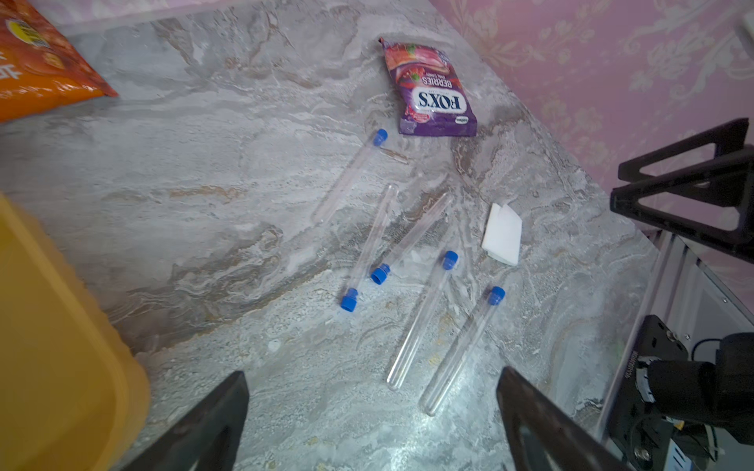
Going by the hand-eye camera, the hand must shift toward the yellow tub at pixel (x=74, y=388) down.
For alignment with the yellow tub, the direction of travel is left.
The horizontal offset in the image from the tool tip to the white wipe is 17.7 cm right.
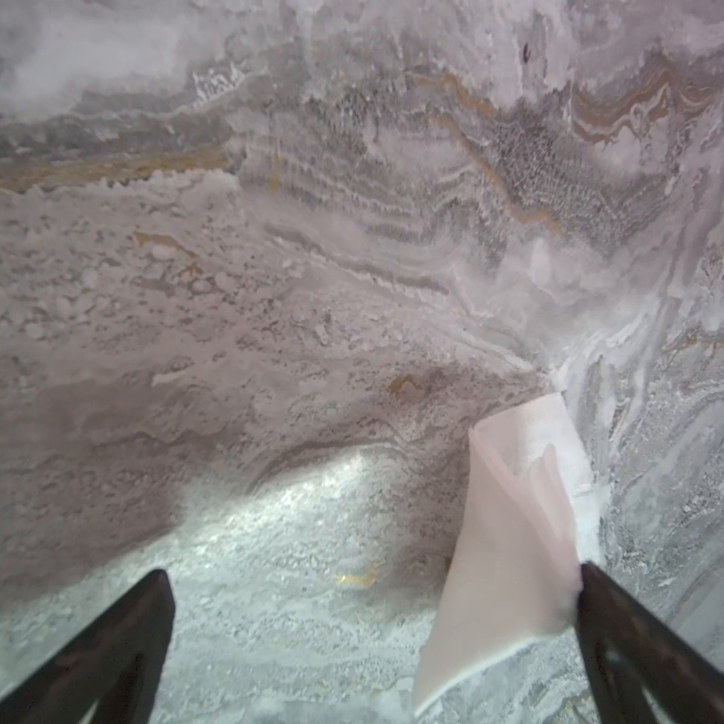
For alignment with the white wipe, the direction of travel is right.
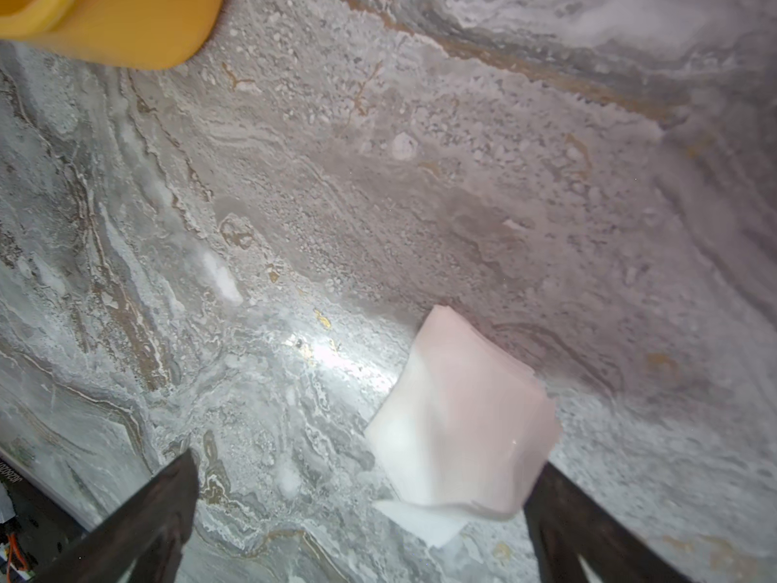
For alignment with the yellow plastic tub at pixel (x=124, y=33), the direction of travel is left.
